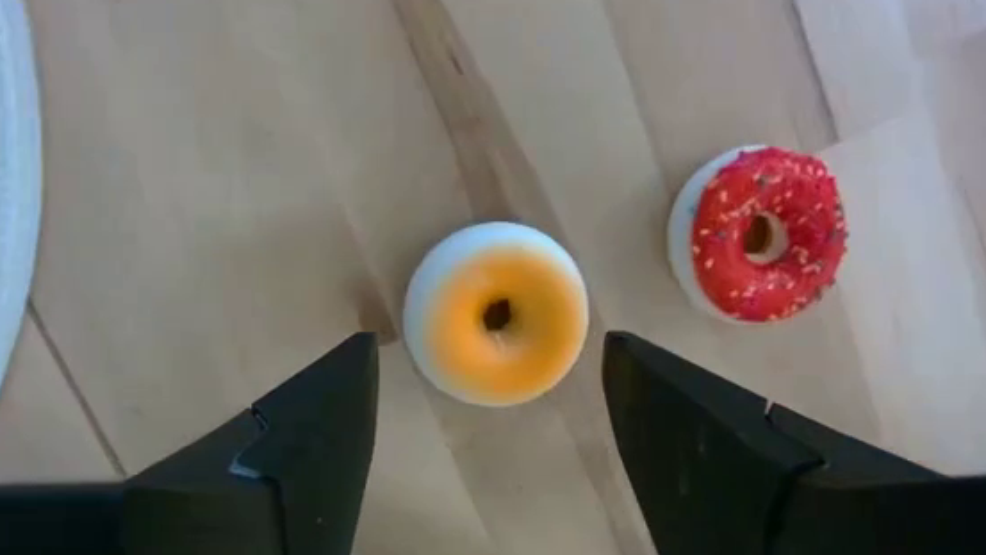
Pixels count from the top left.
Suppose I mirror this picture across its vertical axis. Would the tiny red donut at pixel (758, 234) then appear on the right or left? left
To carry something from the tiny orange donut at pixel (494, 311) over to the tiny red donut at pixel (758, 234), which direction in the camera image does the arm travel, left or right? right
